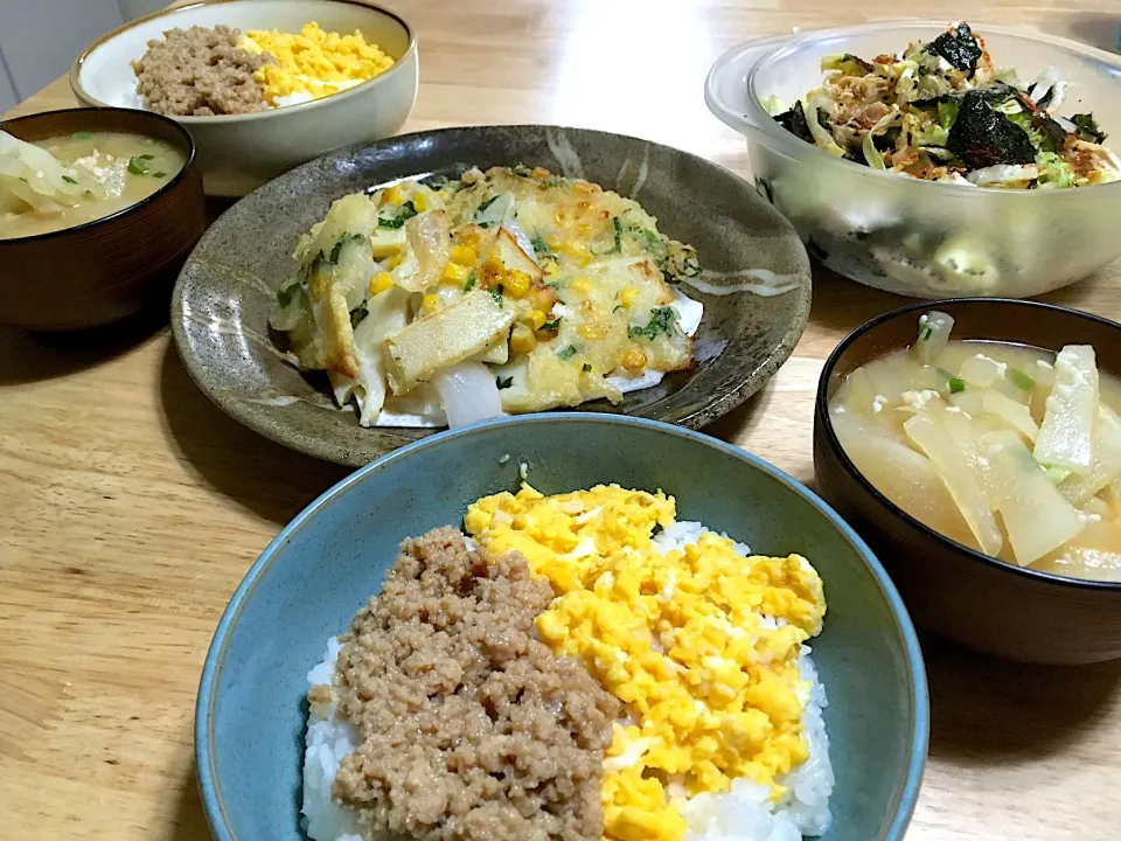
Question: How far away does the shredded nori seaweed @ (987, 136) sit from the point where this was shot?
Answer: 50.7 cm from the camera.

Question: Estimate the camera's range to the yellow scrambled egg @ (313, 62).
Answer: About 60.5 cm from the camera.

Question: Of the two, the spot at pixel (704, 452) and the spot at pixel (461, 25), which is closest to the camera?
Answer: Closer: the spot at pixel (704, 452)

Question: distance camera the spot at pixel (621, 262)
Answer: Close to 50.5 cm.

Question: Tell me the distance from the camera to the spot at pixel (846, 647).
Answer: The depth is 36.8 cm.

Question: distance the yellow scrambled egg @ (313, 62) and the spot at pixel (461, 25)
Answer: It comes to 21.0 cm.

